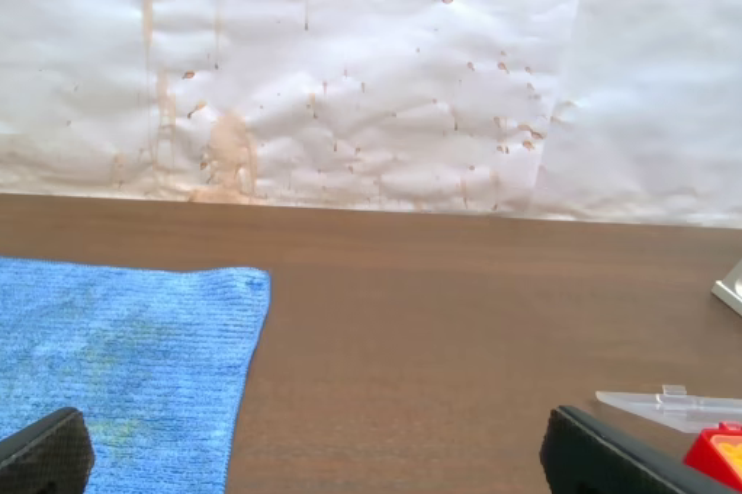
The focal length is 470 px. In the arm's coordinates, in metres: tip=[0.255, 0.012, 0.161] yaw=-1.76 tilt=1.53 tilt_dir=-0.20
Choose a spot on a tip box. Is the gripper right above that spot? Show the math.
Tip box: at (735, 454)
Going straight down, the gripper lands: below the picture
Gap right in the picture ≈ 0.219 m
Gap up in the picture ≈ 0.107 m
Picture right, in the arm's axes = (cos(yaw), sin(yaw)) = (cos(-1.76), sin(-1.76)) = (-0.188, -0.982)
Picture up, in the arm's axes = (-sin(yaw), cos(yaw)) = (0.982, -0.188)
Move = gap right × picture right + gap up × picture up = 0.219 × (-0.188, -0.982) + 0.107 × (0.982, -0.188) = (0.064, -0.235) m
New position = tip + move = (0.255, 0.012) + (0.064, -0.235) = (0.319, -0.223) m
Distance to move = √(0.064² + (-0.235)²) = 0.244 m
Lined up (within 0.02 m)? 0.244 ≥ 0.02, so no
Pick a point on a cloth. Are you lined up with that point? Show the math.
Cloth: at (41, 379)
Going straight down, the gripper lands: below the picture
Gap right in the picture ≈ -0.193 m
Gap up in the picture ≈ 0.175 m
Picture right, in the arm's axes = (cos(yaw), sin(yaw)) = (cos(-1.76), sin(-1.76)) = (-0.188, -0.982)
Picture up, in the arm's axes = (-sin(yaw), cos(yaw)) = (0.982, -0.188)
Move = gap right × picture right + gap up × picture up = -0.193 × (-0.188, -0.982) + 0.175 × (0.982, -0.188) = (0.208, 0.157) m
New position = tip + move = (0.255, 0.012) + (0.208, 0.157) = (0.463, 0.169) m
Distance to move = √(0.208² + 0.157²) = 0.261 m
Lined up (within 0.02 m)? 0.261 ≥ 0.02, so no
